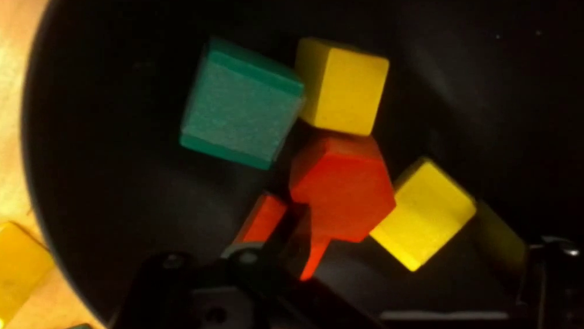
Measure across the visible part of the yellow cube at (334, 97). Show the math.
Real span: about 2.7 cm
Endpoints: (328, 129), (345, 48)
Span in the image = sqrt((345 - 328)^2 + (129 - 48)^2) = 83 px
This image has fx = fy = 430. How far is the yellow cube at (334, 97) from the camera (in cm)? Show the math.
Depth = focal length * real span / span in the image = 430 * 2.7 / 83 = 14.0 cm
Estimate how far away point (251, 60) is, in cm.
13.3
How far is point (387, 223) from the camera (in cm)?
16.5
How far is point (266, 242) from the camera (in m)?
0.127
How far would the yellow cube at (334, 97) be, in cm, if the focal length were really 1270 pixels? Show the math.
Depth = focal length * real span / span in the image = 1270 * 2.7 / 83 = 41.3 cm
